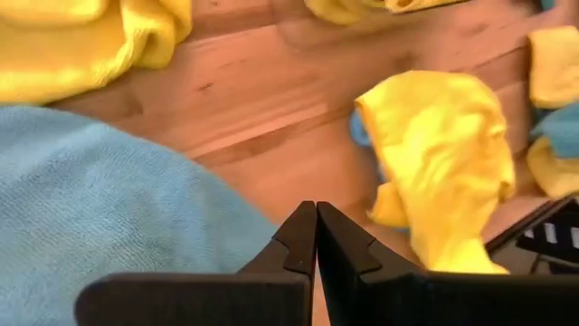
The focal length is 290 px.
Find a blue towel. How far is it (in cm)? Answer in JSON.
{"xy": [557, 127], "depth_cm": 36.1}
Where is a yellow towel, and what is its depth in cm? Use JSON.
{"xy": [75, 41], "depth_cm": 19.4}
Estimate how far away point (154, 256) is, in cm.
17.4
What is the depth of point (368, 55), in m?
0.30
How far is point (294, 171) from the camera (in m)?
0.27
